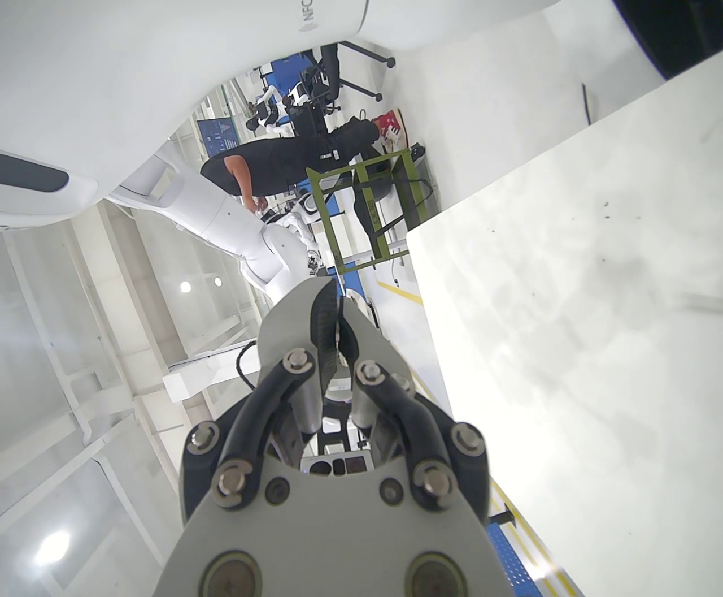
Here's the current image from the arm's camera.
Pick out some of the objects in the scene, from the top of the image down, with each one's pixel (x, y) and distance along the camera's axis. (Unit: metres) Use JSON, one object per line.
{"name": "red shoe", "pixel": [393, 135], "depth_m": 2.115}
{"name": "green metal frame", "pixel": [404, 174], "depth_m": 1.792}

